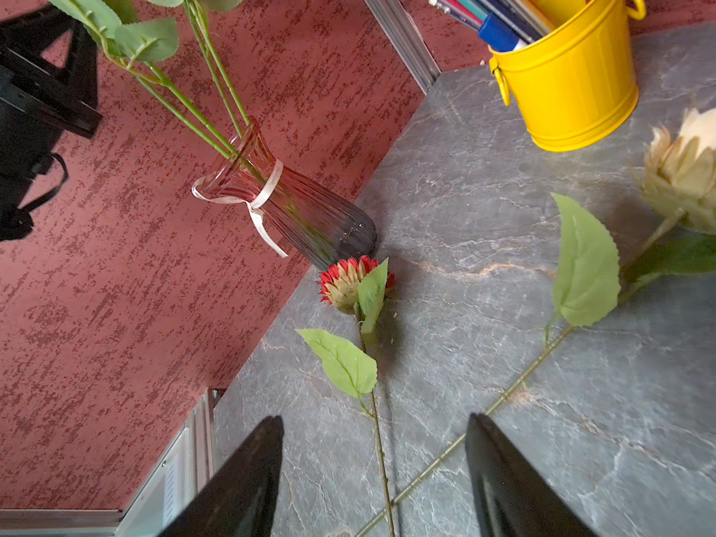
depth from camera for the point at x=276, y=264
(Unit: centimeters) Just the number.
59.1

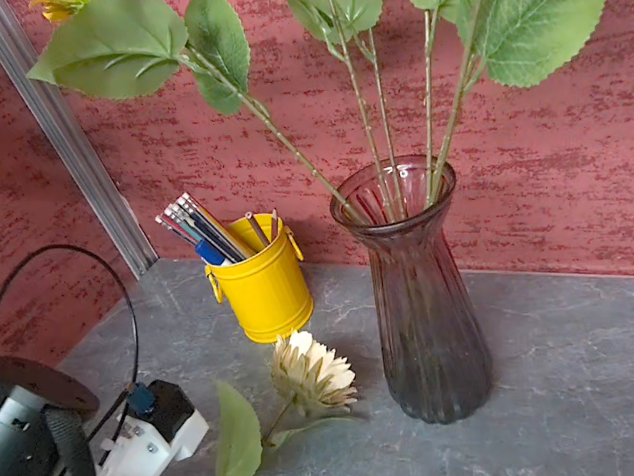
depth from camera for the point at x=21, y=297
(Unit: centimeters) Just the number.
77.3

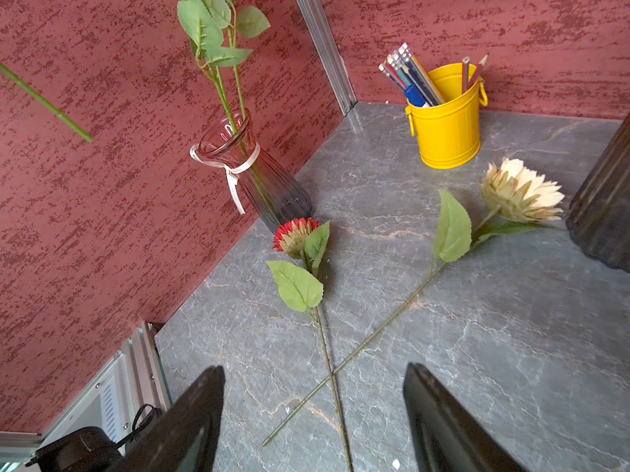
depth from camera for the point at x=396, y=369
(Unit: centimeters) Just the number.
32.4

